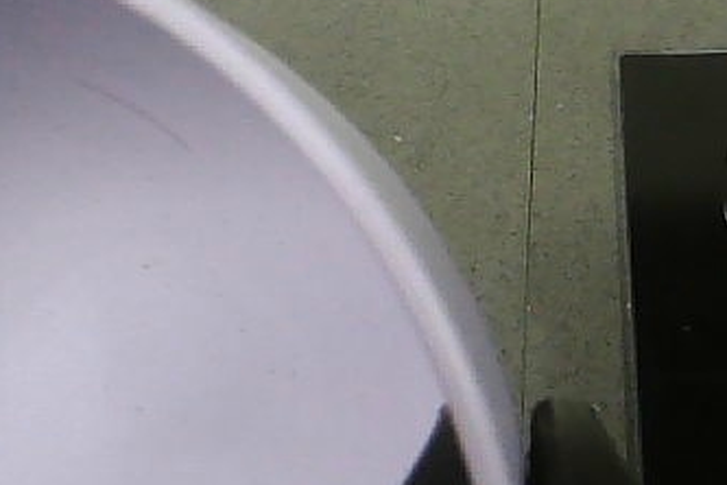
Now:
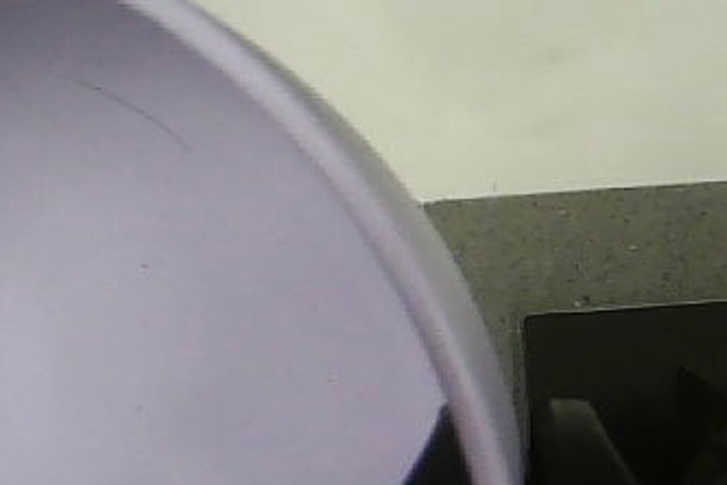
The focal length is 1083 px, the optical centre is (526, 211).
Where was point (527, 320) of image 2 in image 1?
[623, 58]
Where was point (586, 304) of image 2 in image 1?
[670, 49]
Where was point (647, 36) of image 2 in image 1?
out of view
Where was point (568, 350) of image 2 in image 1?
[654, 76]
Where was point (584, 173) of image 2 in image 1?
out of view
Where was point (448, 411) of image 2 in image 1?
on the gripper
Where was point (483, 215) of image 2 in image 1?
out of view
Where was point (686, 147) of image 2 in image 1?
out of view
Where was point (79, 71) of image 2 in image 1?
moved
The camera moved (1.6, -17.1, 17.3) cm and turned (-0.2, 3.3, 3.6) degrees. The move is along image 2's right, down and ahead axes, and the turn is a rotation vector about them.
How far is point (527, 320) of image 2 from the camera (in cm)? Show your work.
In image 1: (623, 58)
Lens distortion: small
Without the rotation = (623, 58) rotated by (0.2, -3.3, -3.6) degrees = (551, 51)
Parallax in y = 51 - 320 = -269 px
Pixels from centre = 51 - 211 = -160 px
Depth = (focal length * move down - pixels from centre * move ahead) / parallax = (1083 * (-17.1) - (-160) * 17.3) / (-269) = (-18519.3 - (-2768)) / (-269) = -15751.3 / (-269) = 58.6 cm
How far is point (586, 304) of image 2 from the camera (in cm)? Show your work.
In image 1: (670, 49)
Lens distortion: small
Without the rotation = (670, 49) rotated by (0.2, -3.3, -3.6) degrees = (597, 39)
Parallax in y = 39 - 304 = -265 px
Pixels from centre = 39 - 211 = -172 px
Depth = (focal length * move down - pixels from centre * move ahead) / parallax = (1083 * (-17.1) - (-172) * 17.3) / (-265) = (-18519.3 - (-2975.6)) / (-265) = -15543.7 / (-265) = 58.7 cm
